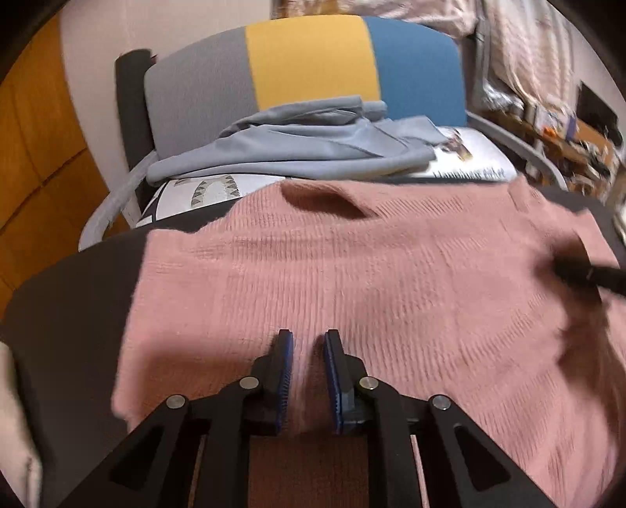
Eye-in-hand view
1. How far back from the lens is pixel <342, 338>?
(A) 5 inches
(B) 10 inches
A
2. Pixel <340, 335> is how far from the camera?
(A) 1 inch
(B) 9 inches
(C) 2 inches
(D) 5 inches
D
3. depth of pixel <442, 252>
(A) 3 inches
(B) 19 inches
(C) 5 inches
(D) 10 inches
C
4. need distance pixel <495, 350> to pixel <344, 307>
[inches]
3 inches
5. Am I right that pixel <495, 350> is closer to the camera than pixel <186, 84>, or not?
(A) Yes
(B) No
A
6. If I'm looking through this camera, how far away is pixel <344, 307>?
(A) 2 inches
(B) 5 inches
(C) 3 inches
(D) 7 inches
B
